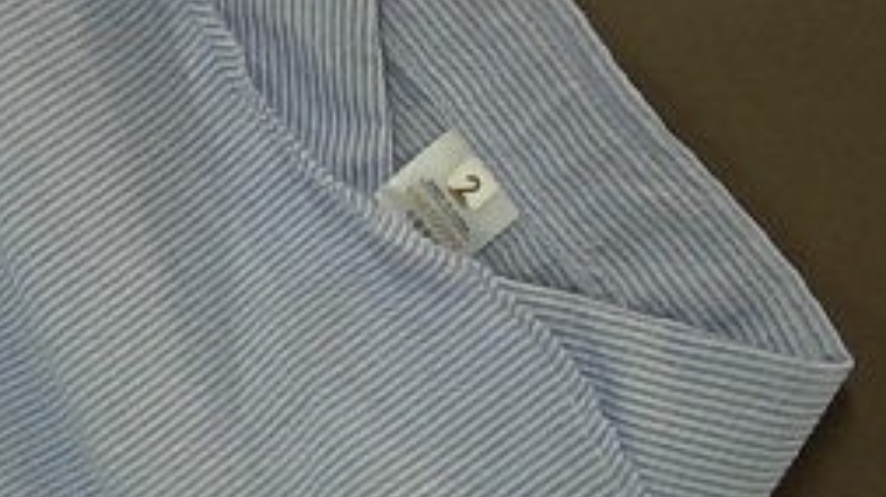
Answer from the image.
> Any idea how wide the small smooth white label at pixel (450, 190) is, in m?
about 0.019 metres
